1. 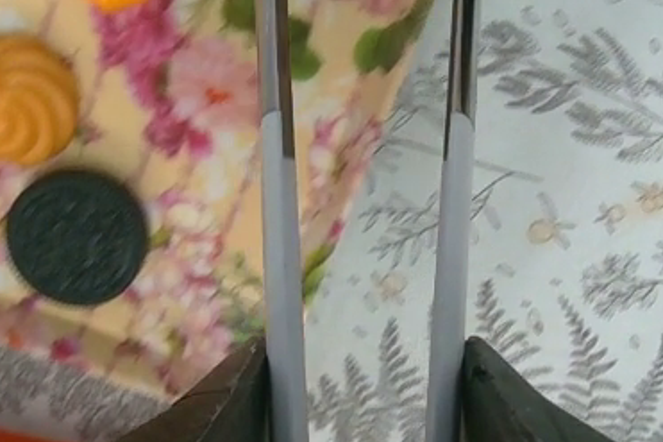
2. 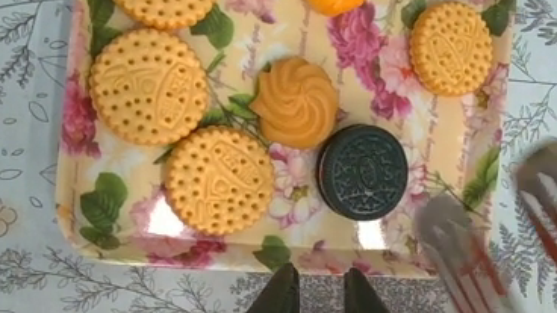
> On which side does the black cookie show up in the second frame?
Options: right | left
right
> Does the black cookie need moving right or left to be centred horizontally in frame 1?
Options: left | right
right
